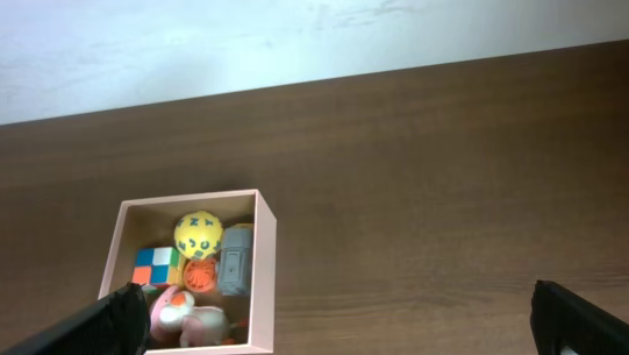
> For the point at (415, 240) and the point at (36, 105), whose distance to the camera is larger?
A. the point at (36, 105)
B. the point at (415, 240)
A
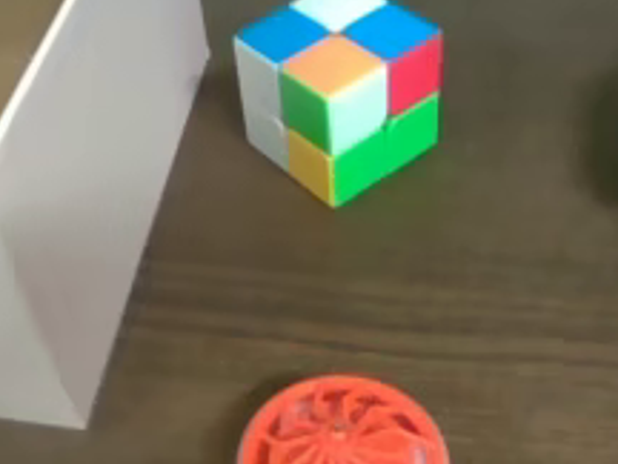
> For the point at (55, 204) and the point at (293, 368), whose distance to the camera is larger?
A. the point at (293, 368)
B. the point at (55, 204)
A
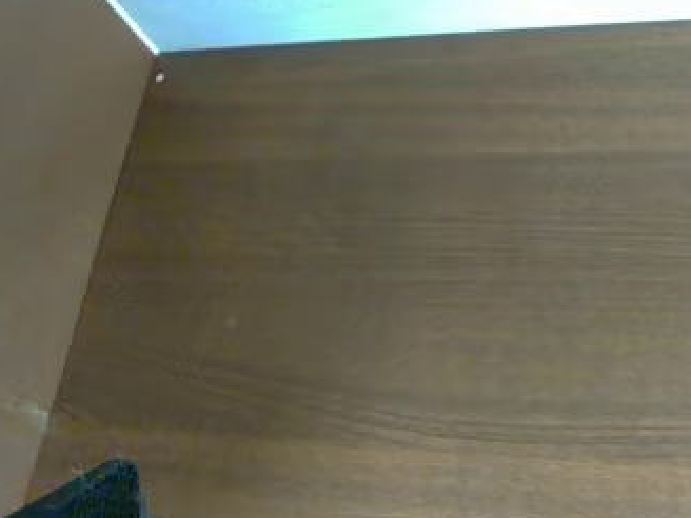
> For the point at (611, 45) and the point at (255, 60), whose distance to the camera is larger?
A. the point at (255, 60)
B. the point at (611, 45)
A
